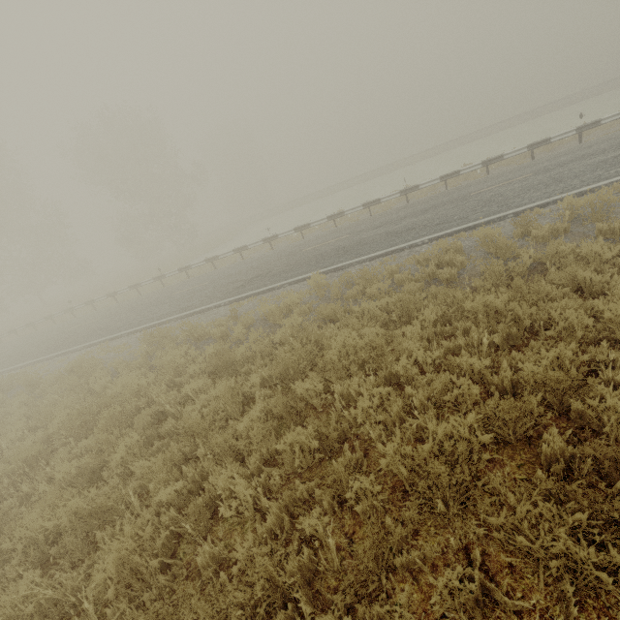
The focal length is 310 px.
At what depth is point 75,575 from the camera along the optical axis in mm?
3801

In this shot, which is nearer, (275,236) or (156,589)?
(156,589)

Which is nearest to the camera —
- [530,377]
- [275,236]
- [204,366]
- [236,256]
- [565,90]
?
[530,377]

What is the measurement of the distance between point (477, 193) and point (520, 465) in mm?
11978

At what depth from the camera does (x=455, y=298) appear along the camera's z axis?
19.2 ft

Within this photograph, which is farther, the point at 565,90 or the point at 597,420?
the point at 565,90

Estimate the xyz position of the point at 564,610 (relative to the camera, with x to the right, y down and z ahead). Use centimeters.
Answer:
(182, 215, 221)

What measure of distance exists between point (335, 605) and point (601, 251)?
21.5 feet

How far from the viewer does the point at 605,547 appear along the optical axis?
234cm

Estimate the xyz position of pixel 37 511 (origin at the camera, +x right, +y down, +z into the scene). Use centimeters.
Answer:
(-401, 296, 456)

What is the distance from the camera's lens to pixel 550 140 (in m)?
14.4

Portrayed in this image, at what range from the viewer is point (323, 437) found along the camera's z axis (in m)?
4.13

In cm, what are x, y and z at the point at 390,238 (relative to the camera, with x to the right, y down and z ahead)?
(293, -258, 1122)

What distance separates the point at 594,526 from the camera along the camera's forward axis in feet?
8.14

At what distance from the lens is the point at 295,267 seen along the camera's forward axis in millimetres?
12320

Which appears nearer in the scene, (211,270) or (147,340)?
(147,340)

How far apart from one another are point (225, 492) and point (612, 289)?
21.3 feet

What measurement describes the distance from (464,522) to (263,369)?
4.14 metres

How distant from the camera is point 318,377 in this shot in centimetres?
514

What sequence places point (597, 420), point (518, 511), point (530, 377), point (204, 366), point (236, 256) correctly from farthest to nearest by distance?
point (236, 256)
point (204, 366)
point (530, 377)
point (597, 420)
point (518, 511)
